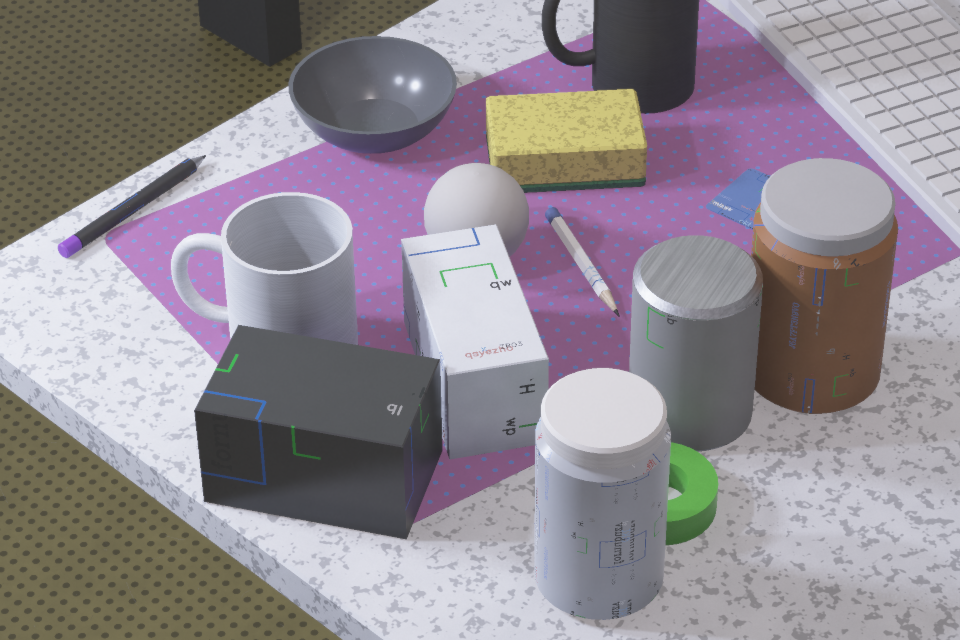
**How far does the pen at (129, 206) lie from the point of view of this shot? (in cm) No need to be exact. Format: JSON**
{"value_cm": 171}

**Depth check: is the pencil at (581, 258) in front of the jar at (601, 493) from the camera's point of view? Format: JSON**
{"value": false}

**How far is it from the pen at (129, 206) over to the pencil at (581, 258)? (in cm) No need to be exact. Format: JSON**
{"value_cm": 30}

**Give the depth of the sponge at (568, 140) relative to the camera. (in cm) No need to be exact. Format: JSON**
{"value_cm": 172}

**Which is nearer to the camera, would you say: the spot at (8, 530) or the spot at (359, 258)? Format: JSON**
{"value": "spot at (359, 258)"}

